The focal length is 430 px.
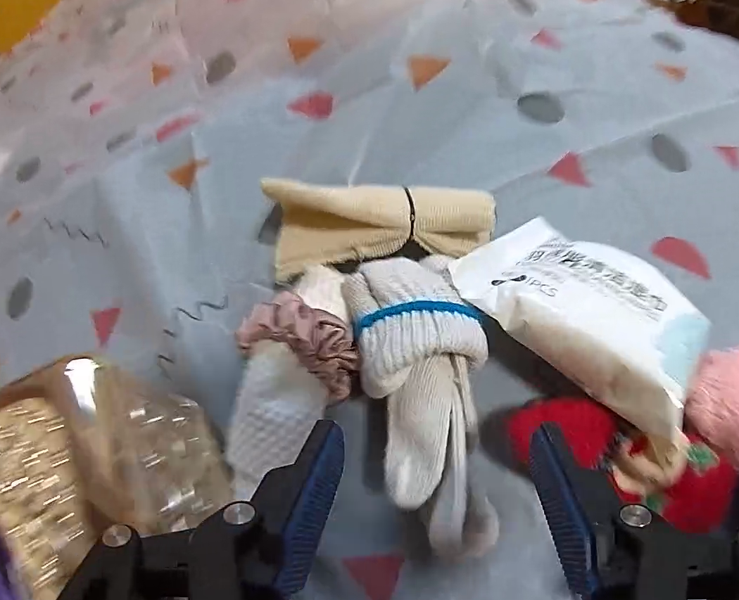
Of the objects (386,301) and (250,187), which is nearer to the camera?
(386,301)

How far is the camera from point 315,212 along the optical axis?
0.191 m

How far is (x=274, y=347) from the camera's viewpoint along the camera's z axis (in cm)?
16.7

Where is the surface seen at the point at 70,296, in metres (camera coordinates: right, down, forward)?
(-0.197, -0.004, 0.232)

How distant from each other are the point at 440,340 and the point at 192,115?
26.1cm

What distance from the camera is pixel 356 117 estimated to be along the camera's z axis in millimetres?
239

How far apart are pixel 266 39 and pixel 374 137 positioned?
0.153m

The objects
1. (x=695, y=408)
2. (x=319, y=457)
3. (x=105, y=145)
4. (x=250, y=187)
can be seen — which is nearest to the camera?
(x=319, y=457)

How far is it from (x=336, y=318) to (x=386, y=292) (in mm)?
22

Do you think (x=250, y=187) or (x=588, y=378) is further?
(x=250, y=187)

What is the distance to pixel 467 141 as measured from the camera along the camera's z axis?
9.36 inches

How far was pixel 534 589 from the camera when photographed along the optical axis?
0.143 m

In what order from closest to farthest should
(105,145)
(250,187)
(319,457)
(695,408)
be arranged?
1. (319,457)
2. (695,408)
3. (250,187)
4. (105,145)

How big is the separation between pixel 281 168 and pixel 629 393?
21.1 cm

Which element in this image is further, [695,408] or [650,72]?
[650,72]

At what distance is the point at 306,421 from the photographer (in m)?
0.160

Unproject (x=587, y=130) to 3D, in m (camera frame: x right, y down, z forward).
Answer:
(0.135, -0.111, 0.235)

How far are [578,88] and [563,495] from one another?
0.911ft

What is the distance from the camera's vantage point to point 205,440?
0.526 ft

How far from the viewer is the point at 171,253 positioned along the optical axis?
0.227m

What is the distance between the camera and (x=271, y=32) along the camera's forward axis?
0.289m

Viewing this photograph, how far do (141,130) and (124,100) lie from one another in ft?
0.289

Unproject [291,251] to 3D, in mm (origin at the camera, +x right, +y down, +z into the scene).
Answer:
(-36, -22, 194)
